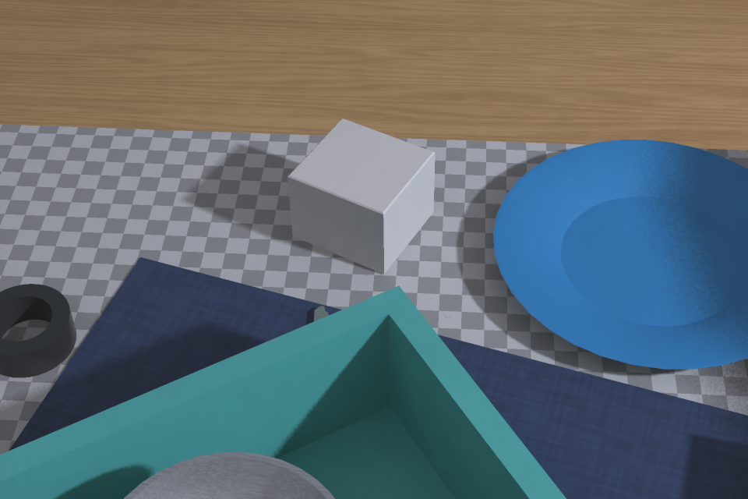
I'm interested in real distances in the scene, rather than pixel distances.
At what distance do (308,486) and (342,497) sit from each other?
3.18 inches

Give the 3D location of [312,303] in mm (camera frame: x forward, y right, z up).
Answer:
(693, -35, -30)

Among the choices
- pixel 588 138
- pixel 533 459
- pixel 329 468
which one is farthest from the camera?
pixel 588 138

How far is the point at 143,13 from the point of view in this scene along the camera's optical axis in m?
1.97

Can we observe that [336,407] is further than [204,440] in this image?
Yes

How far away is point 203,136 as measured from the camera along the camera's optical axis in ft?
2.62

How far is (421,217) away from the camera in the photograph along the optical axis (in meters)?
0.73

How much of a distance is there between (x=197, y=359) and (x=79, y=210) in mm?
146

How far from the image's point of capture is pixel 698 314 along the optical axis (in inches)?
26.74

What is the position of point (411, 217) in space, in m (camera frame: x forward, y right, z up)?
(0.713, 0.021, 0.019)

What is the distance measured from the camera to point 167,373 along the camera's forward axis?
66.0 cm

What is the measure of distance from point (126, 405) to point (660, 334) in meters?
0.29

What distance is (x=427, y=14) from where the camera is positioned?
6.403 feet

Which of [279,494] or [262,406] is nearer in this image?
[279,494]

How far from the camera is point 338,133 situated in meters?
0.72

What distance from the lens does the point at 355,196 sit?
2.245ft

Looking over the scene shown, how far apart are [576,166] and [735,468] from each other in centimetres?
21.9
